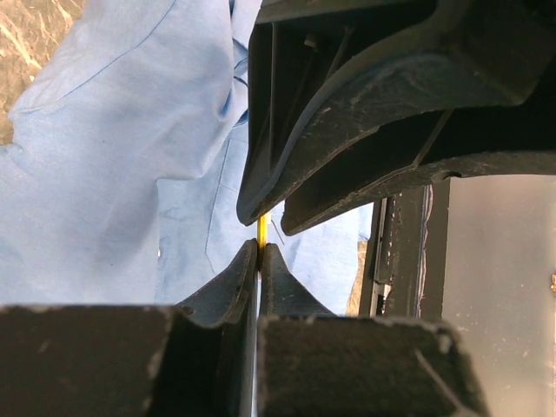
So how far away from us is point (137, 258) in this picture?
8.6 inches
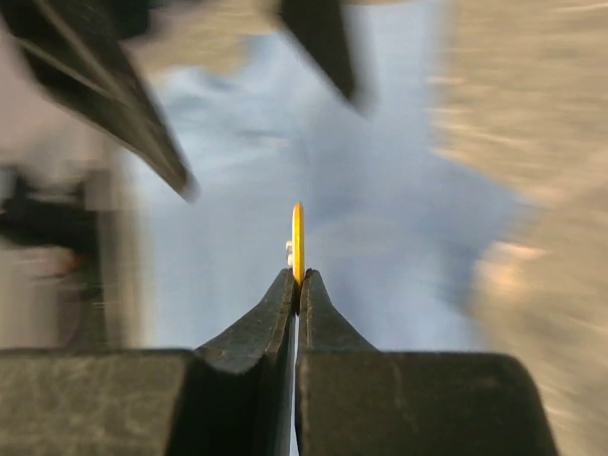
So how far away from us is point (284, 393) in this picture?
1.8 inches
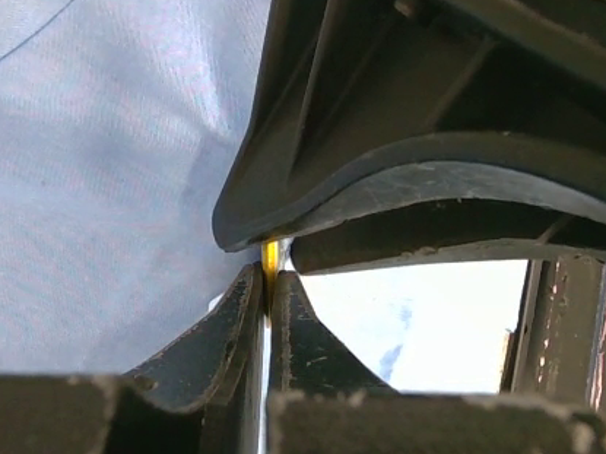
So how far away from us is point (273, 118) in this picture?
5.1 inches
